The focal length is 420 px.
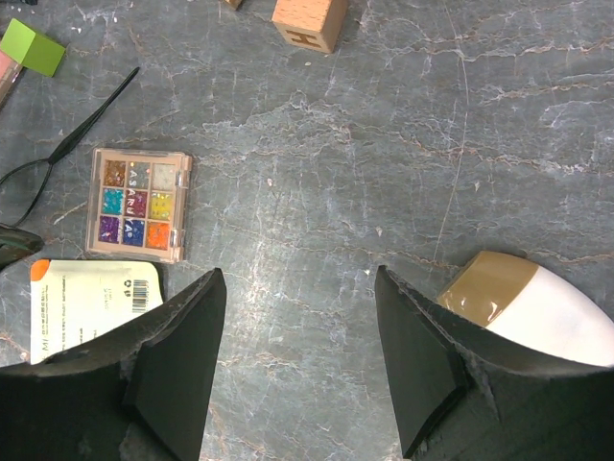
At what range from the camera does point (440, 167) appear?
22.8cm

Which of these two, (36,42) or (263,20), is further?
(36,42)

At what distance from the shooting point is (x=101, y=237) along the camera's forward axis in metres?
0.283

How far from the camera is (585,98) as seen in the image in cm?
21.0

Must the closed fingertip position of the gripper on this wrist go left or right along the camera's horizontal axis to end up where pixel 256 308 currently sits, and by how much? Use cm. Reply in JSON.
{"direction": "left", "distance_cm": 2.9}

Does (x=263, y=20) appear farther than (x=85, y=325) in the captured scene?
No

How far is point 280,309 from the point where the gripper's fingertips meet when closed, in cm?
10.9

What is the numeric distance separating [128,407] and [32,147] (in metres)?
0.312

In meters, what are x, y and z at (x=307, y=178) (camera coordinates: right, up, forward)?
(0.000, 0.031, 0.249)

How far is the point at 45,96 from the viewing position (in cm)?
30.4

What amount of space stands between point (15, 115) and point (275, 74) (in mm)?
211

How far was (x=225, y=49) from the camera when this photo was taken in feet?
0.866

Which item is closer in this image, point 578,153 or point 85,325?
point 578,153

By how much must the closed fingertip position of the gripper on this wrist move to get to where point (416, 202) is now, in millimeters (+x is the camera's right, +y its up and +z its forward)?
(64, 33, 83)

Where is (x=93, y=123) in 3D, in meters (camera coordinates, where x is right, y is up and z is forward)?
(-0.151, 0.076, 0.291)

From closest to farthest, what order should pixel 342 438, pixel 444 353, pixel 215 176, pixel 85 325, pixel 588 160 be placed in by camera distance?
pixel 444 353 → pixel 588 160 → pixel 342 438 → pixel 215 176 → pixel 85 325

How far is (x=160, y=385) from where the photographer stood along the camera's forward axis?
0.270ft

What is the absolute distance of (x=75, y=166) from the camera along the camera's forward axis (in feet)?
0.971

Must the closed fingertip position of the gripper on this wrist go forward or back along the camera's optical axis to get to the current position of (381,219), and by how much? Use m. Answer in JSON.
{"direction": "forward", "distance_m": 0.088}

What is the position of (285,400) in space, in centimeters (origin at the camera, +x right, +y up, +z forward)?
(-1.3, -10.4, 25.3)

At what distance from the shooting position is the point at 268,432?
256mm

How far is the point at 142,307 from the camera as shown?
10.93 inches

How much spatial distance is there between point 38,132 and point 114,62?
0.266 feet

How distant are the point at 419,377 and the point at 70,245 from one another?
285mm

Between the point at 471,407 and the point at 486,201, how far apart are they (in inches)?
6.96

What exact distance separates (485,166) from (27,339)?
34.0 centimetres

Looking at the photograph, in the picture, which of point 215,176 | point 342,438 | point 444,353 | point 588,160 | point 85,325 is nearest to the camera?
point 444,353
